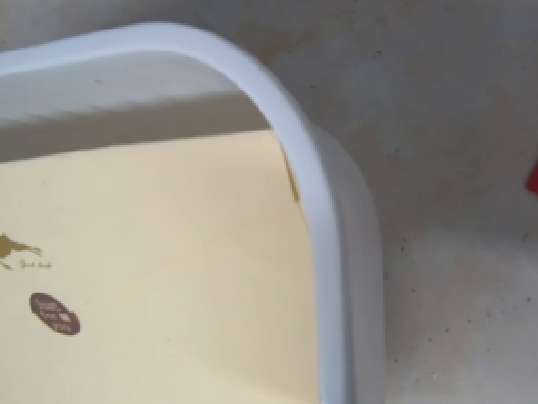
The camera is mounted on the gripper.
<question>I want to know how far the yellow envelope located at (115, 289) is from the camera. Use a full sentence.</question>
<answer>From where the picture was taken, the yellow envelope located at (115, 289) is about 14.6 cm away.</answer>
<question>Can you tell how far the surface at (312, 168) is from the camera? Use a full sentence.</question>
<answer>The surface at (312, 168) appears at a camera distance of 8.4 cm.</answer>
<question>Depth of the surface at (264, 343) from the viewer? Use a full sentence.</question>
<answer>The depth of the surface at (264, 343) is 13.1 cm.</answer>
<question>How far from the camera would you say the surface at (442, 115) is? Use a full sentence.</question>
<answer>In camera coordinates, the surface at (442, 115) has a depth of 20.3 cm.</answer>
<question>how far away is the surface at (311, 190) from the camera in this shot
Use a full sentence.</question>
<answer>The camera's distance to the surface at (311, 190) comes out to 8.2 cm.</answer>
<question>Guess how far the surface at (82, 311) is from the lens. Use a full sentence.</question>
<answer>The estimated depth of the surface at (82, 311) from the camera is 15.6 cm.</answer>
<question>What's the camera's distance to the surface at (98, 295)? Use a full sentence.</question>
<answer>In this image, the depth of the surface at (98, 295) is roughly 15.0 cm.</answer>
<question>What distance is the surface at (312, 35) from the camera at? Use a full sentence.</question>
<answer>The camera's distance to the surface at (312, 35) comes out to 23.5 cm.</answer>
